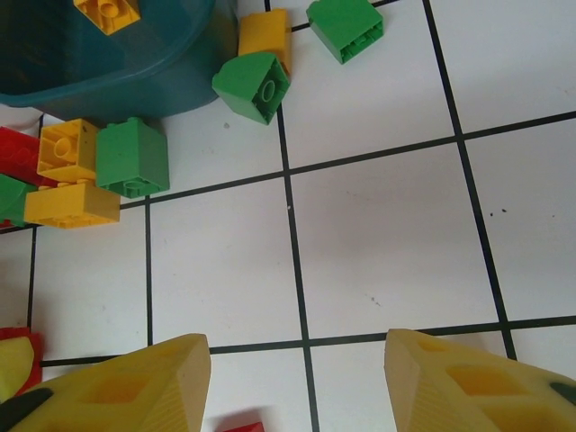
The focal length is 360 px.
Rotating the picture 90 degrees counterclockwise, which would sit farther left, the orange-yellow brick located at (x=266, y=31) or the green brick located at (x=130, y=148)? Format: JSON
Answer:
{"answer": "the orange-yellow brick"}
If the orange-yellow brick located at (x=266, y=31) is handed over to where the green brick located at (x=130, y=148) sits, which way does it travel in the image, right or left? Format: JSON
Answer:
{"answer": "left"}
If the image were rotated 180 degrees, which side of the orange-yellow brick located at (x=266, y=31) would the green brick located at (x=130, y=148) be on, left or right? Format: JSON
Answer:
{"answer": "right"}
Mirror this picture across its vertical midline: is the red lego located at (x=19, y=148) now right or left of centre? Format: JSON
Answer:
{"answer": "right"}
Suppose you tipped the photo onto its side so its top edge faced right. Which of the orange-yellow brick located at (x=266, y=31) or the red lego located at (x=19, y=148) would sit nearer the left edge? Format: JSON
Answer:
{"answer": "the red lego"}
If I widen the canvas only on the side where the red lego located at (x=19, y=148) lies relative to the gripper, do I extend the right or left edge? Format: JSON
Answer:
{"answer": "left"}
